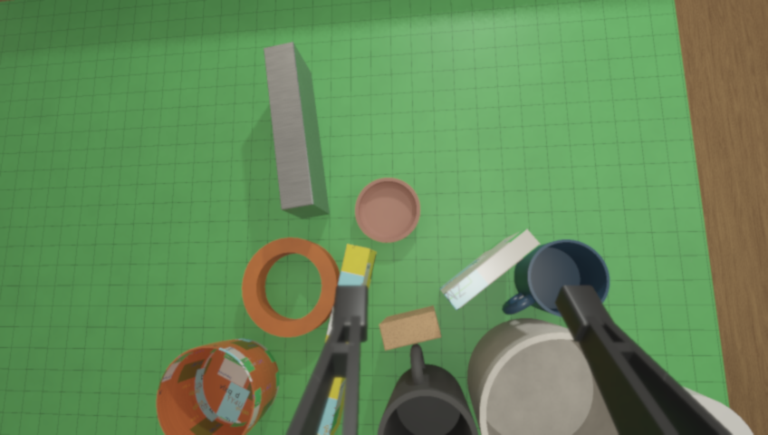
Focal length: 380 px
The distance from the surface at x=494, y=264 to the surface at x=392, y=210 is 17 centimeters.
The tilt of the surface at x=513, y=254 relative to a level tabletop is 0 deg.
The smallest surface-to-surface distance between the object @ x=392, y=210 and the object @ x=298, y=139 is 3 centimeters.
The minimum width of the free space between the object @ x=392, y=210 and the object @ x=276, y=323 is 5 centimeters.
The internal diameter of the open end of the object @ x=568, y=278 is 7 centimeters.
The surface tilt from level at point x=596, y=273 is 89 deg.
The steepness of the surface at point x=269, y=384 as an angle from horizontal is 86 deg.
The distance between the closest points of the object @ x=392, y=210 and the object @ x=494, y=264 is 7 centimeters.
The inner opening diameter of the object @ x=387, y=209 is 7 centimeters.
